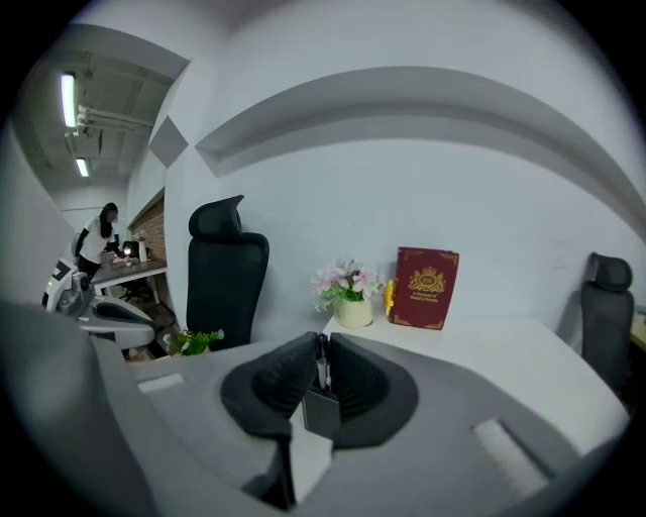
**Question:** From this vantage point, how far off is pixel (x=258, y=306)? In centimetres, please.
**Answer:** Roughly 70.5 centimetres

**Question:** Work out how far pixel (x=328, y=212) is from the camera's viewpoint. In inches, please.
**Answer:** Roughly 20.2 inches

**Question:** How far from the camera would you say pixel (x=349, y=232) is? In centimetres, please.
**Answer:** Roughly 49.9 centimetres

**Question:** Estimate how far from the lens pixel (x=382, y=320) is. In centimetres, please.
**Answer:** Roughly 43.0 centimetres

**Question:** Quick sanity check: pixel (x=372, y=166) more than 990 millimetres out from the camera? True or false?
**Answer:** False

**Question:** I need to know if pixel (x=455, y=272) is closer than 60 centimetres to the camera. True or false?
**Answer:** True

